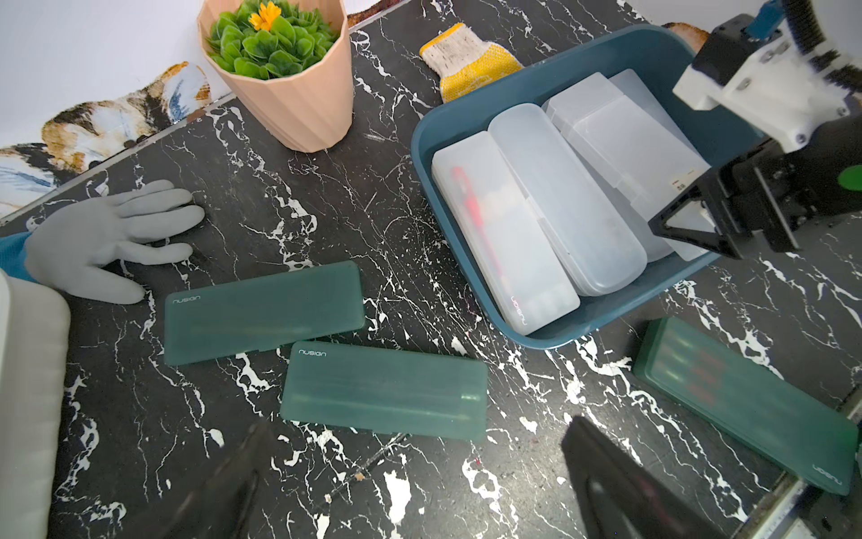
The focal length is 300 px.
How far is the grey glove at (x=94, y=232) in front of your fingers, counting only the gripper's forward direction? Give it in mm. Roughly 236 millimetres ahead of the tips.
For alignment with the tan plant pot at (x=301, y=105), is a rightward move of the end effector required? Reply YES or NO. NO
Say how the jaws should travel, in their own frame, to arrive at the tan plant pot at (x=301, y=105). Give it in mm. The gripper should go 115 millimetres left, 84 millimetres up and 260 millimetres forward.
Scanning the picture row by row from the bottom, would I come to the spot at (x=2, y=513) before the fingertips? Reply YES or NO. YES.
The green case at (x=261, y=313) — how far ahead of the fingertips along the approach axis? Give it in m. 0.187 metres forward.
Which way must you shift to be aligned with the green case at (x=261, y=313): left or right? Easy: left.
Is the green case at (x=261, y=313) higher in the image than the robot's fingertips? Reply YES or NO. YES.
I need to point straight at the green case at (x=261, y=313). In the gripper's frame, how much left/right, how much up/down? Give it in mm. The alignment correction needed for the green case at (x=261, y=313) in the gripper's own frame is 160 millimetres left and 91 millimetres down.
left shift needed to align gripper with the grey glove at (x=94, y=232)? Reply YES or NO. YES
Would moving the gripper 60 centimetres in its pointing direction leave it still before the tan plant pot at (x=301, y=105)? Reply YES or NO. NO
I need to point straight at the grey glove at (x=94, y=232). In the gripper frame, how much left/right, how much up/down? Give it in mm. In the gripper's own frame, pointing the fingers straight at the grey glove at (x=94, y=232) calls for a shift of 347 millimetres left and 29 millimetres down.
